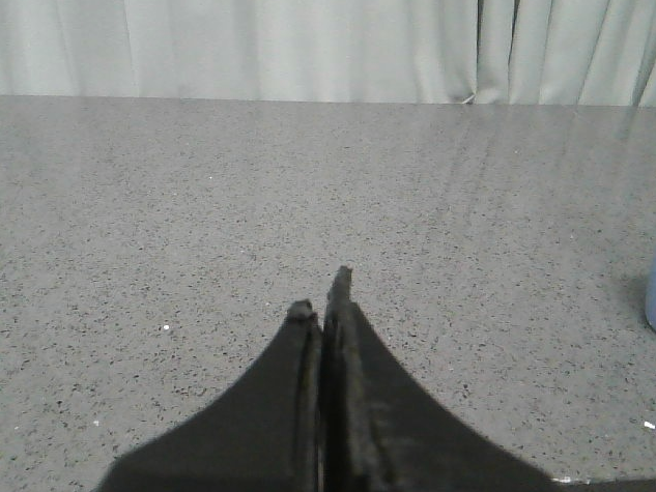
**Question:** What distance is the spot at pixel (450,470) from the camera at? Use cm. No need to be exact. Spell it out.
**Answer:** Six centimetres.

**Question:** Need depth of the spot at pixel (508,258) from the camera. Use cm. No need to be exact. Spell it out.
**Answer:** Forty-four centimetres.

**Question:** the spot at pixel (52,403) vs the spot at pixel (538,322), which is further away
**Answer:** The spot at pixel (538,322).

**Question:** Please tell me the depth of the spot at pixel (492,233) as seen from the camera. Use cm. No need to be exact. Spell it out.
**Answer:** Forty-eight centimetres.

